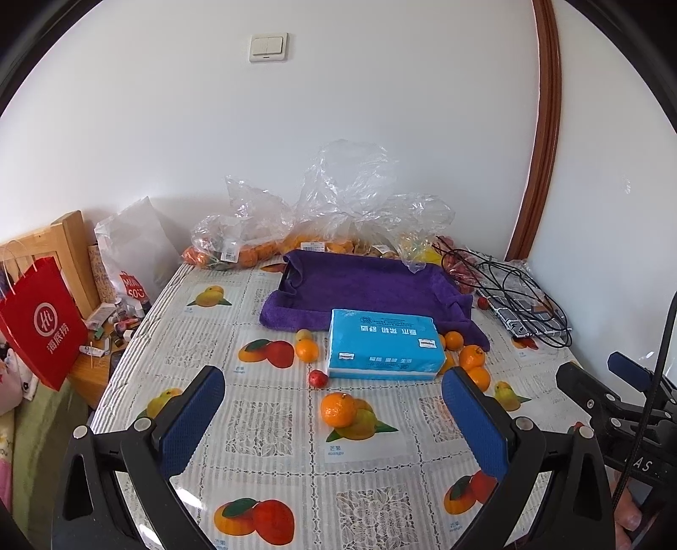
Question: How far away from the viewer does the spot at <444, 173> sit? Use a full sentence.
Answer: The spot at <444, 173> has a depth from the camera of 598 millimeters.

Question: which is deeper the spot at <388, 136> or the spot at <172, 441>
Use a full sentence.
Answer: Comparing the spot at <388, 136> with the spot at <172, 441>, the object at greater depth is the spot at <388, 136>.

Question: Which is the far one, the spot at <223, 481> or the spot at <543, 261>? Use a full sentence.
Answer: Between the spot at <543, 261> and the spot at <223, 481>, the one that lies farther from the camera is the spot at <543, 261>.

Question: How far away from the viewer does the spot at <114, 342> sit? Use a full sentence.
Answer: From the lens, the spot at <114, 342> is about 513 millimeters away.

